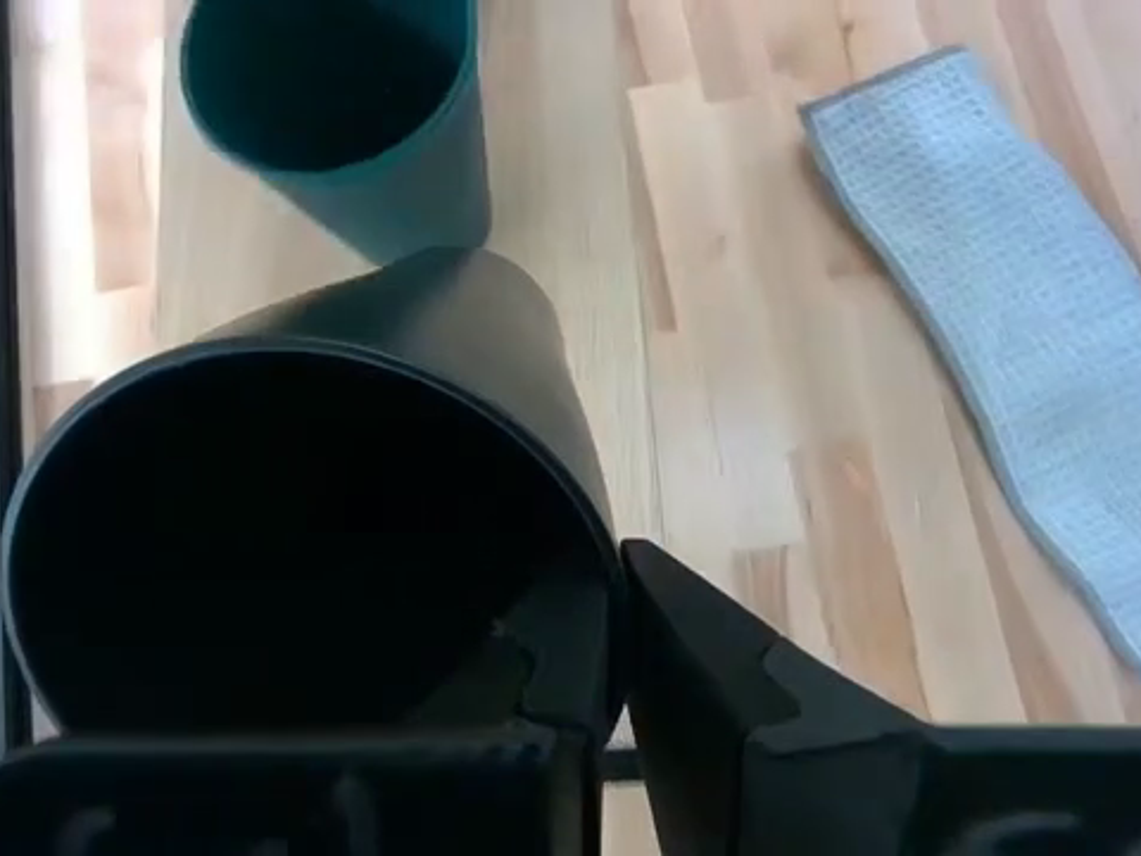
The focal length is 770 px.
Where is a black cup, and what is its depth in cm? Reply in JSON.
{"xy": [310, 498], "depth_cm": 15.5}
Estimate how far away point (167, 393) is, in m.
0.101
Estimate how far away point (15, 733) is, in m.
0.430
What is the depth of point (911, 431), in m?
0.415
